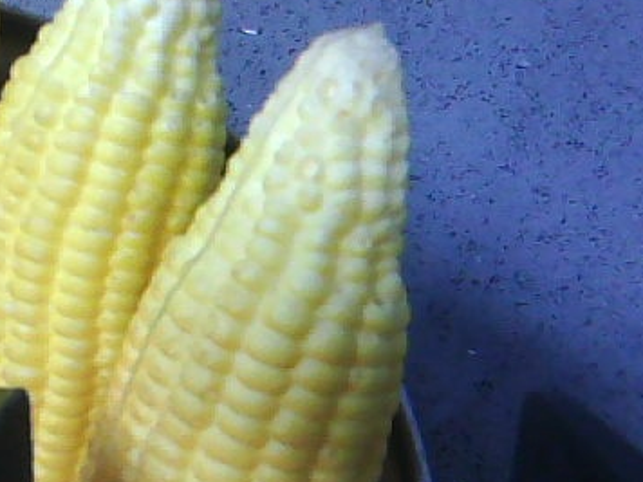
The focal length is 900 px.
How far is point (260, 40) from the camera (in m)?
0.34
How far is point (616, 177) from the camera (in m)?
0.32
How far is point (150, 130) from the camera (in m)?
0.14
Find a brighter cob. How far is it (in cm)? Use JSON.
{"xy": [237, 443], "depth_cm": 12.1}
